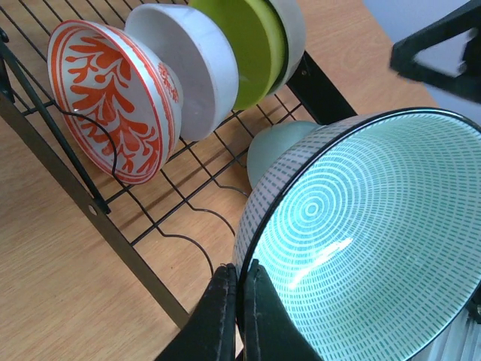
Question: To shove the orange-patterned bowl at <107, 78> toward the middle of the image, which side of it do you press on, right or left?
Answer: left

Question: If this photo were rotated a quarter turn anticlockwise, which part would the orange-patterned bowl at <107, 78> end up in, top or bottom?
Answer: bottom

